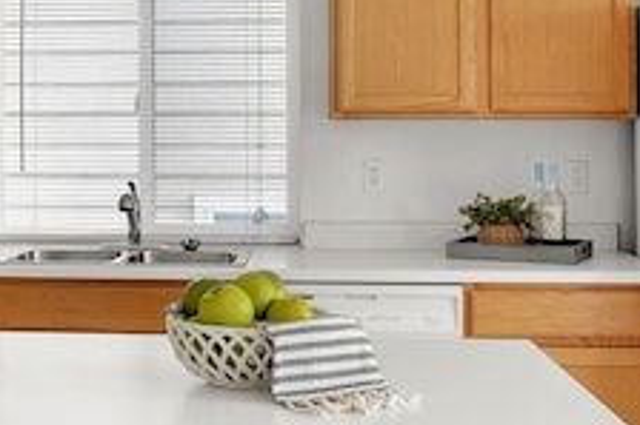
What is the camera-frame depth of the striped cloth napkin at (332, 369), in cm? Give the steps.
Edge pixels: (269, 394), (397, 394)
Physical size across the line of sight ≈ 17.3 cm
Apparent size = 397 − 269 = 128 px
Focal length ≈ 1190 px
Depth = focal length × physical size / apparent size = 1190 × 17.3 / 128 = 160.8 cm
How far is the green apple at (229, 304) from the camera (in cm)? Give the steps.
Edge pixels: (196, 313), (256, 313)
Physical size across the line of sight ≈ 8.5 cm
Apparent size = 256 − 196 = 60 px
Depth = focal length × physical size / apparent size = 1190 × 8.5 / 60 = 168.6 cm
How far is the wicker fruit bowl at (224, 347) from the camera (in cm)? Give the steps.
Edge pixels: (165, 333), (271, 357)
Physical size across the line of sight ≈ 15.3 cm
Apparent size = √((271 − 165)² + (357 − 333)²) = 109 px
Depth = focal length × physical size / apparent size = 1190 × 15.3 / 109 = 167.0 cm
